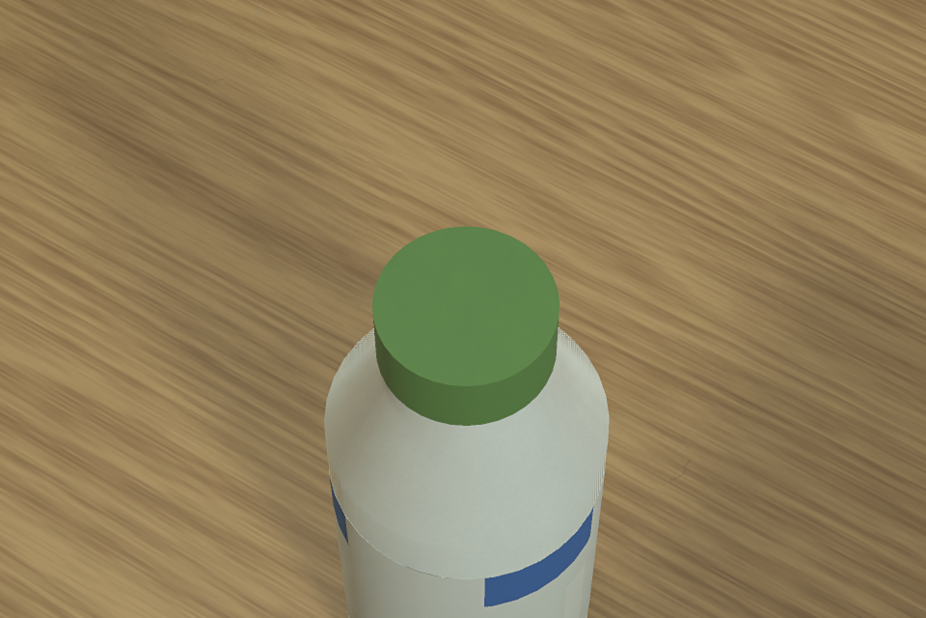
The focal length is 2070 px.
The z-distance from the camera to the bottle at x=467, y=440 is 33.8cm.
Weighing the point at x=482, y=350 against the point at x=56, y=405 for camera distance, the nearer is the point at x=482, y=350.
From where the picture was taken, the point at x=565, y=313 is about 47.6cm away.
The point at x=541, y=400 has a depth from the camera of 34.1cm.
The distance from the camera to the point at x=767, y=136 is 50.2cm.
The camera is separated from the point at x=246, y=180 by 49.6cm.
